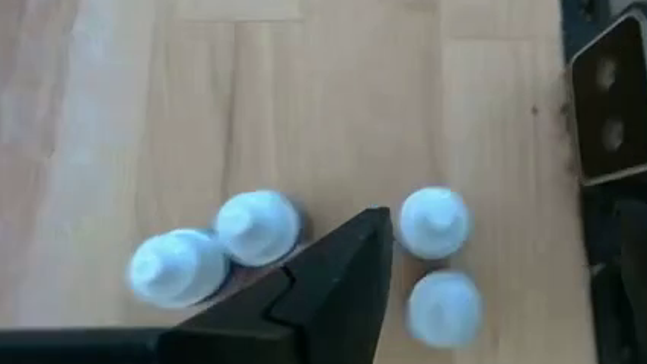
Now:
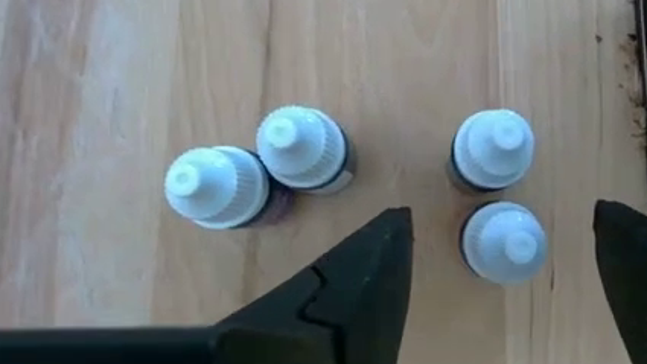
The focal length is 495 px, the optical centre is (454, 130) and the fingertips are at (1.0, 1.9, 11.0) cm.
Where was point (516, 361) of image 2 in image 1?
out of view
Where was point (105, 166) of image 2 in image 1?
[72, 247]
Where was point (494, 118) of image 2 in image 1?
[434, 195]
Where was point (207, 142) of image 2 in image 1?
[170, 225]
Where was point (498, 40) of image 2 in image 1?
[443, 118]
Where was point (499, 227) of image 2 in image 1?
[441, 295]
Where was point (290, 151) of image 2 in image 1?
[245, 235]
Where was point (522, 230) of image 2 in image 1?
[463, 297]
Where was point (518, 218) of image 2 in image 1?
[458, 286]
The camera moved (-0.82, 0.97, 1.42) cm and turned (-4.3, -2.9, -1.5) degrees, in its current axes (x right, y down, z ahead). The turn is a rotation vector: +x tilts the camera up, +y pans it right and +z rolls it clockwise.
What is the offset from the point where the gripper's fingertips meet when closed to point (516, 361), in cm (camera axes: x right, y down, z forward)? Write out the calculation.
In image 1: out of view, so can't triangulate
Depth: about 13.4 cm
Right of the camera = (x - centre x) * depth / focal length = (516 - 454) * 13.4 / 495 = 1.7 cm
Down from the camera = (y - centre y) * depth / focal length = (361 - 130) * 13.4 / 495 = 6.3 cm
Offset = (right, down, depth) - fingertips = (1.7, 6.3, 13.4) - (1.0, 1.9, 11.0) = (0.7, 4.4, 2.4) cm
If I closed now, would that point be between the fingertips? no
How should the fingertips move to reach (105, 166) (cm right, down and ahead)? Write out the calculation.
In image 1: (72, 247)
Lens distortion: small
Corrected for the turn = (72, 247) rotated by (4.3, 2.9, 1.5) degrees = (113, 196)
Disparity in y = 196 - 166 = 30 px
Pixels from centre = 196 - 130 = 66 px
Depth = (focal length * move down - pixels from centre * move ahead) / disparity = (495 * 0.97 - 66 * 1.42) / 30 = (480.15 - 93.72) / 30 = 386.43 / 30 = 12.9 cm
Right of the camera = (x - centre x) * depth / focal length = (105 - 454) * 12.9 / 495 = -9.1 cm
Down from the camera = (y - centre y) * depth / focal length = (166 - 130) * 12.9 / 495 = 0.9 cm
Offset = (right, down, depth) - fingertips = (-9.1, 0.9, 12.9) - (1.0, 1.9, 11.0) = (-10.1, -1.0, 1.9) cm
If I closed now, would that point be between the fingertips? no
